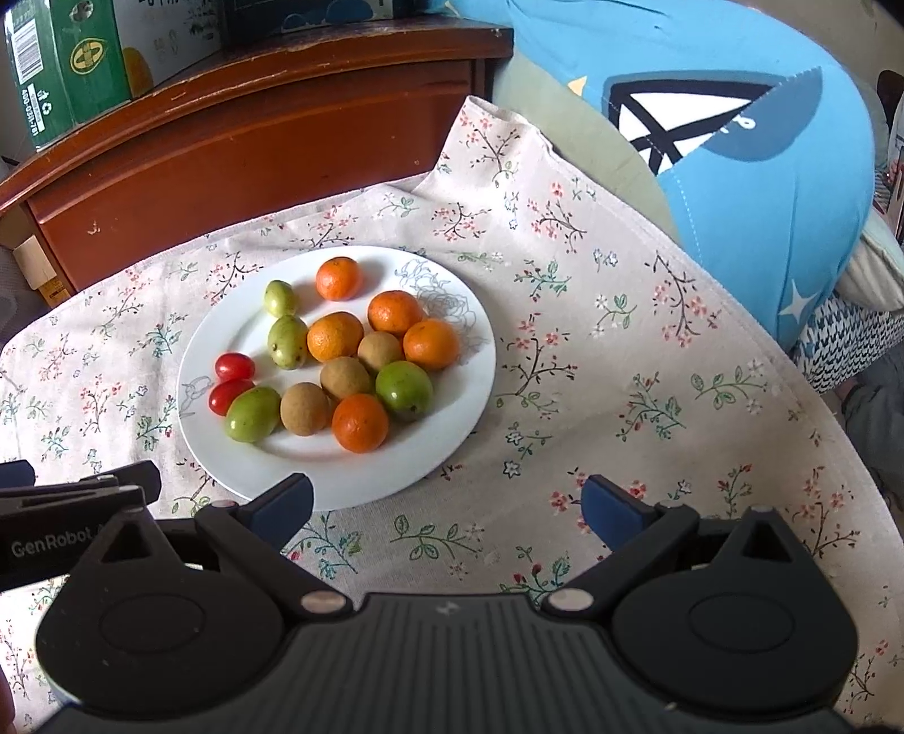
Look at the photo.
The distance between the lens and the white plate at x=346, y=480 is 20.7 centimetres.
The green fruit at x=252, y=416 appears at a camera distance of 21.1 centimetres.
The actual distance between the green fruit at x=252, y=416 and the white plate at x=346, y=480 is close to 6.2 centimetres.
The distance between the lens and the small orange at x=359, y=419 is 20.8 centimetres.
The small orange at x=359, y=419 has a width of 3.0 centimetres.
